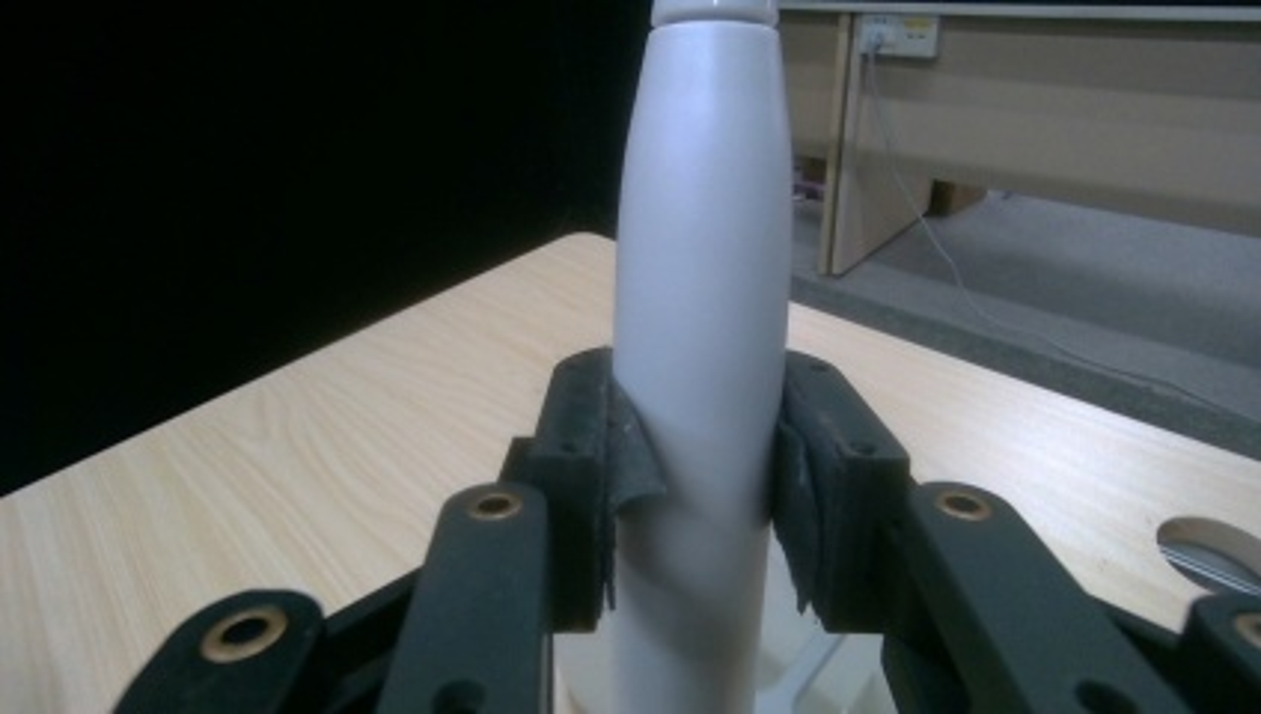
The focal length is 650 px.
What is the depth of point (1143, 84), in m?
1.225
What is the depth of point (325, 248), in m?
0.743
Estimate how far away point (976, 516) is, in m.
0.068
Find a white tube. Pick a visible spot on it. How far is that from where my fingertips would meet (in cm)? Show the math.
Where the fingertips would meet: pixel (680, 394), depth ≈ 11.2 cm
White tube: pixel (706, 179), depth ≈ 8.2 cm
Forward = object depth − fingertip depth = 8.2 − 11.2 = -3.0 cm
Right of the fingertips ≈ 0.1 cm
Down from the fingertips ≈ -2.9 cm
Straight-line distance = √(forward² + right² + down²) = √((-3.0)² + 0.1² + (-2.9)²) = 4.2 cm
